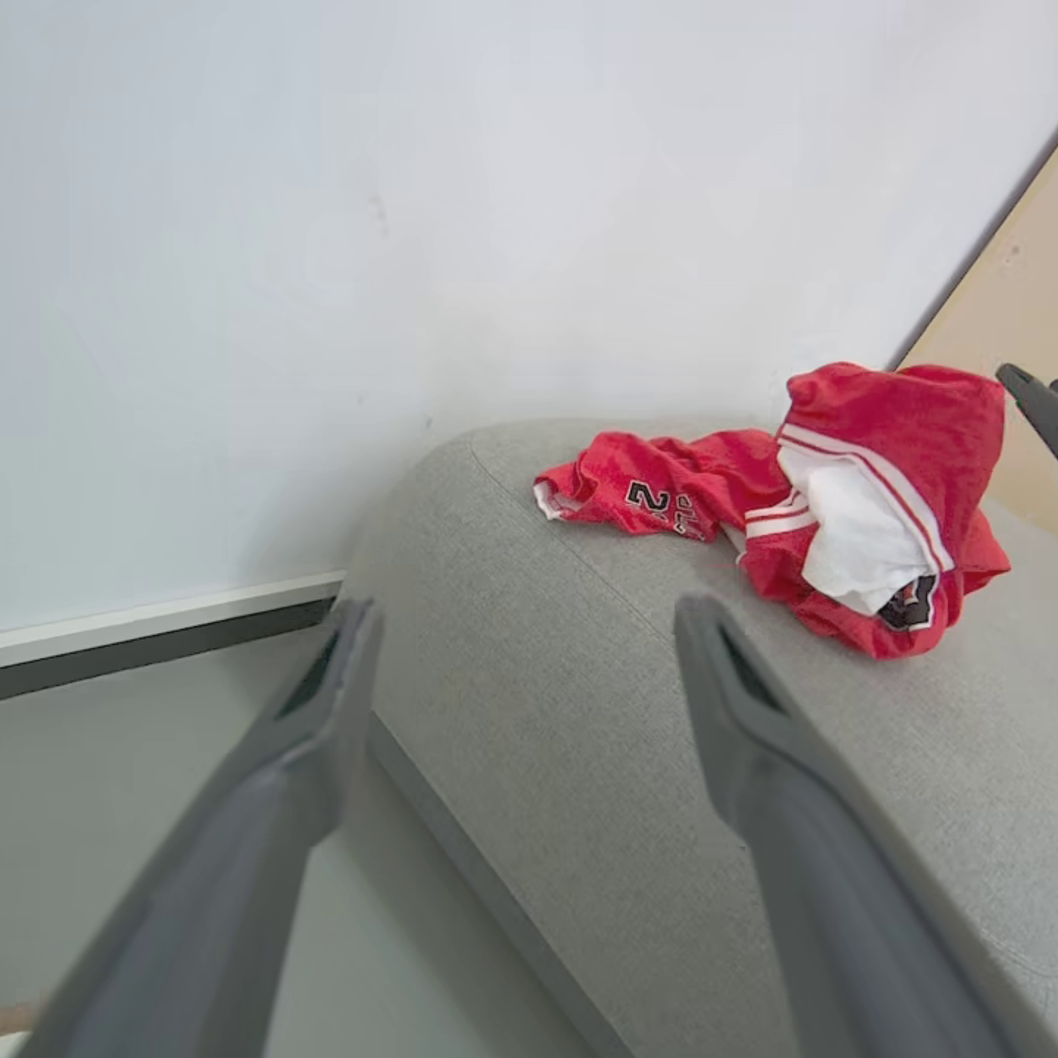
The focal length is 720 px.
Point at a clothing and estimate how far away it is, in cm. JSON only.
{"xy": [839, 497], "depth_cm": 42.8}
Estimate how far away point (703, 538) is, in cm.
50.7
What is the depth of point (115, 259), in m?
0.427
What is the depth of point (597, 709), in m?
0.448
